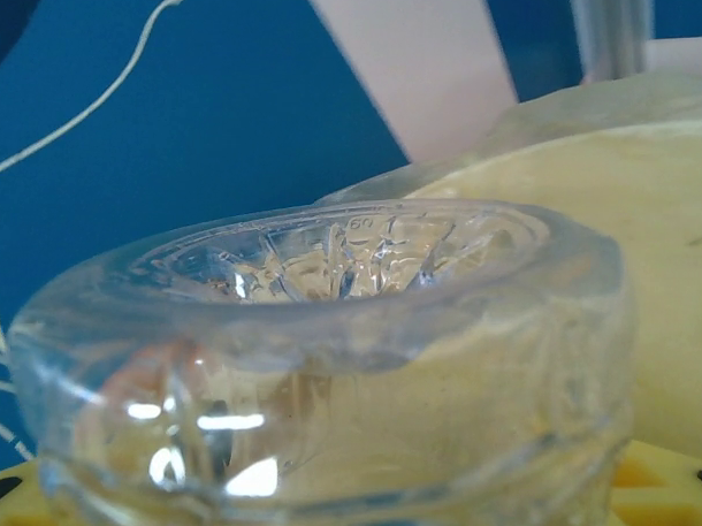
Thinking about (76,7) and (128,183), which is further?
(128,183)

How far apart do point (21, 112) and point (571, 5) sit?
372 millimetres

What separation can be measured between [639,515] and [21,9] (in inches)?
7.39

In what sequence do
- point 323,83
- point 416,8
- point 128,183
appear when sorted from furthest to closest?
point 416,8
point 323,83
point 128,183

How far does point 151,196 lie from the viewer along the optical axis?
0.558 feet

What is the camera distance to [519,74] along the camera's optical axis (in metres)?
0.320

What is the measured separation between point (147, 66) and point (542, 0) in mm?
285

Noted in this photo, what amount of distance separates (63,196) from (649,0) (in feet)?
1.404

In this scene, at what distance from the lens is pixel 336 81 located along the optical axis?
213 millimetres

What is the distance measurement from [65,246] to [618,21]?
42.2 centimetres

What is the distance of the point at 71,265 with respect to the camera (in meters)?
0.158

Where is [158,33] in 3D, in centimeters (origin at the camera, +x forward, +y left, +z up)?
(15.7, 6.8, 8.1)

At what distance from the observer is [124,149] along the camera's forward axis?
160mm

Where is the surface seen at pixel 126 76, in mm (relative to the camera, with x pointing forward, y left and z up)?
(154, 78, 64)

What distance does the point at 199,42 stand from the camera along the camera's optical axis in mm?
166

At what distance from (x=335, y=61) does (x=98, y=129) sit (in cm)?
10.9

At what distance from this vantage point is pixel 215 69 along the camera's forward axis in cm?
17.3

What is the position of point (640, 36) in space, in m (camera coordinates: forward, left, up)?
(0.372, -0.242, 0.190)

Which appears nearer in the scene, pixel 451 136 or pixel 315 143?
pixel 315 143

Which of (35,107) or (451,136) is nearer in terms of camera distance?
(35,107)

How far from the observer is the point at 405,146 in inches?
10.13

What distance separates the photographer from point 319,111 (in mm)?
211

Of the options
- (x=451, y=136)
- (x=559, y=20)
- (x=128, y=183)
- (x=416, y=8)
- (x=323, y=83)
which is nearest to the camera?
(x=128, y=183)
